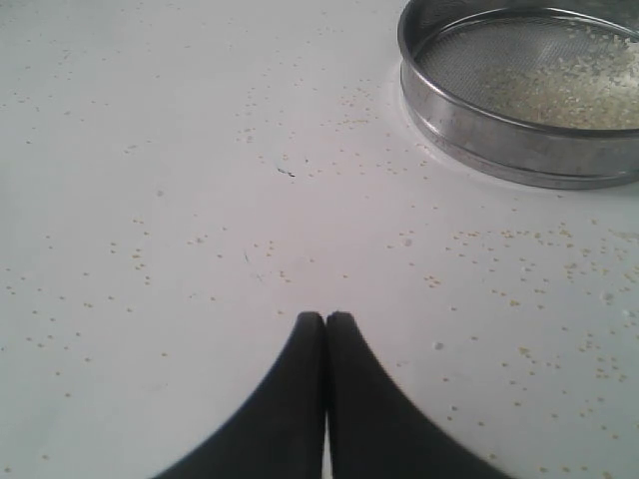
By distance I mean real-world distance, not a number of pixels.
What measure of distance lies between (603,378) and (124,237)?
260 millimetres

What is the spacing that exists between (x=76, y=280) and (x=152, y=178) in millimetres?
83

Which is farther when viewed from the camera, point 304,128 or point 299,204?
point 304,128

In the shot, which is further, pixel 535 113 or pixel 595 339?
pixel 535 113

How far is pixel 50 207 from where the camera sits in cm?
31.6

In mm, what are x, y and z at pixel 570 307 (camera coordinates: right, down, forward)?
(124, 44, 243)

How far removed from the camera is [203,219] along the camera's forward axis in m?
0.299

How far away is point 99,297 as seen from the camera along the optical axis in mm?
268

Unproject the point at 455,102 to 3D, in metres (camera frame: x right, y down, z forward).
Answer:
(0.078, -0.065, 0.279)

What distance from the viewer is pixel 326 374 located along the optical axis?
3.54 inches

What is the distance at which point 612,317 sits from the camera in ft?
0.784

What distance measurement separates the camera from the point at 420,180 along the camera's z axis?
307mm

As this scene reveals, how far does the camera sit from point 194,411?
223 mm

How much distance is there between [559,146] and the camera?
26.2 cm

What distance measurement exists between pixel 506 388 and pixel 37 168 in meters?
0.321

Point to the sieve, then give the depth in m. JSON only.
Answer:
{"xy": [518, 150], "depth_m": 0.276}

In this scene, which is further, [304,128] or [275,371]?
[304,128]

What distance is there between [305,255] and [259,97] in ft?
0.511
